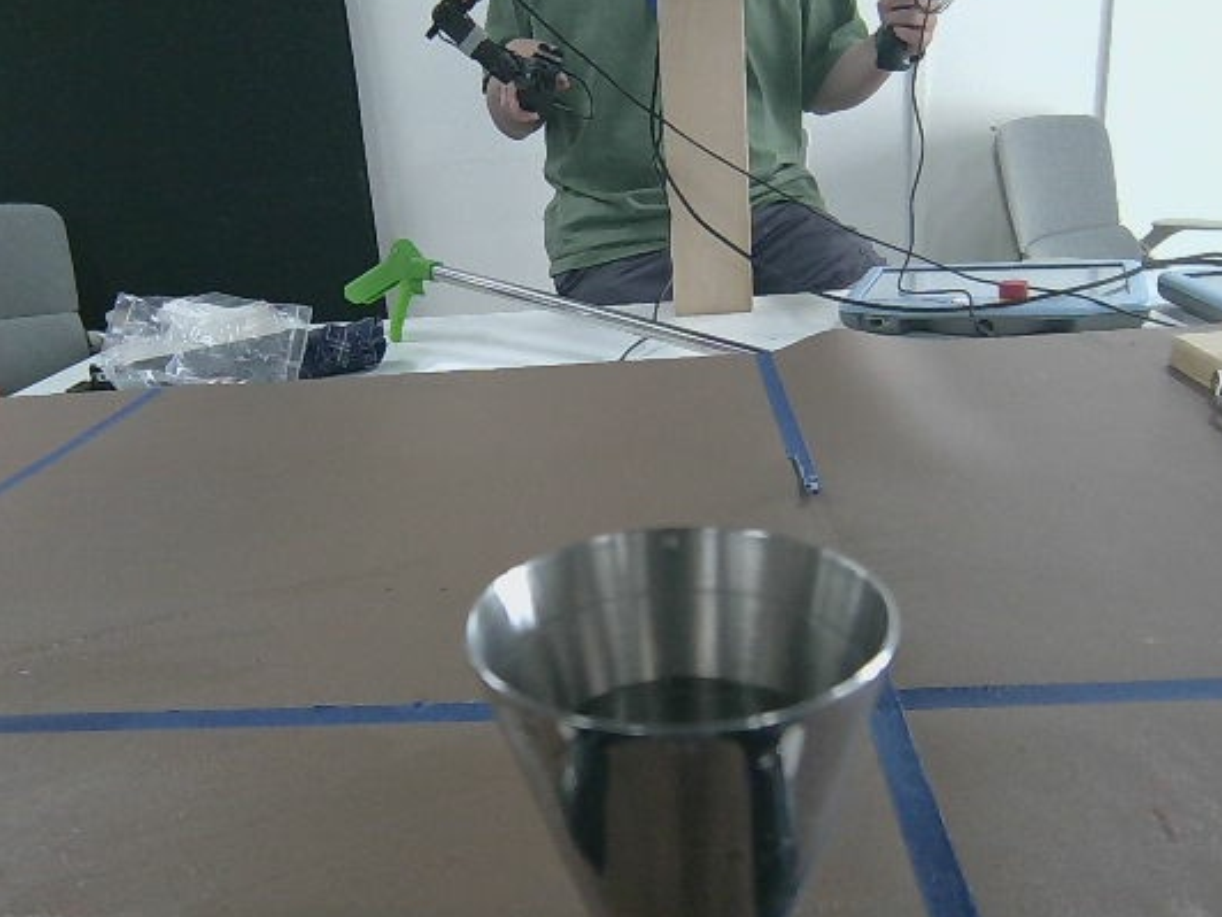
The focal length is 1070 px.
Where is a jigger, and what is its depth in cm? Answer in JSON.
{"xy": [683, 679], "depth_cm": 13.9}
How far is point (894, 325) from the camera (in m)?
1.111
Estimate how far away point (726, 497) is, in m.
0.456
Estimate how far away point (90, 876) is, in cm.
26.0
